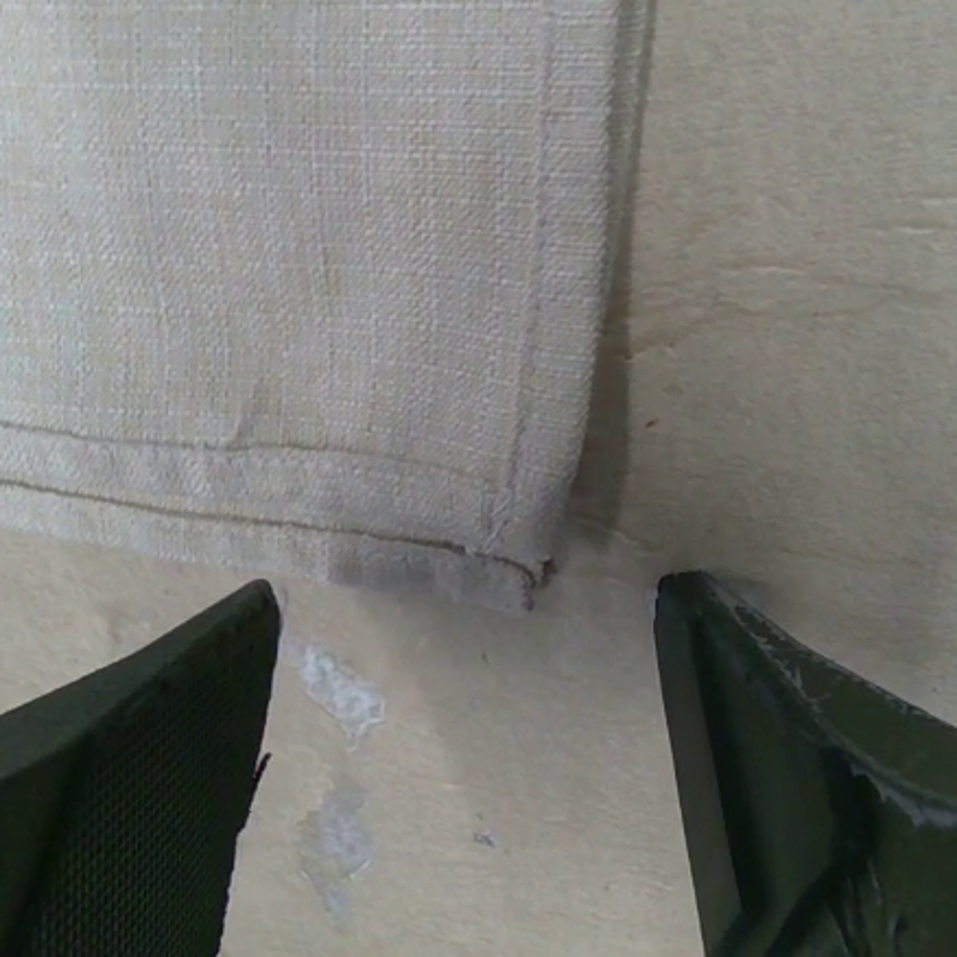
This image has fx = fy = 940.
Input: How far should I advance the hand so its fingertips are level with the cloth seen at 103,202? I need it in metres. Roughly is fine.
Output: Roughly 0.05 m ahead of the tips.
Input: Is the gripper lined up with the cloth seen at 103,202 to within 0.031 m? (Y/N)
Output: N
